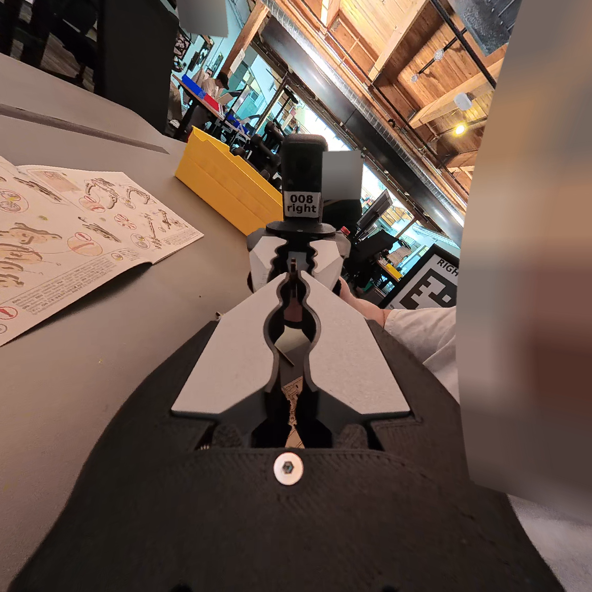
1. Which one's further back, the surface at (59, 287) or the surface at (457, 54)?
The surface at (457, 54).
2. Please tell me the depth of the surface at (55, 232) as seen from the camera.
19.0 centimetres.
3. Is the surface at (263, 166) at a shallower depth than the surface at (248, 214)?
No.
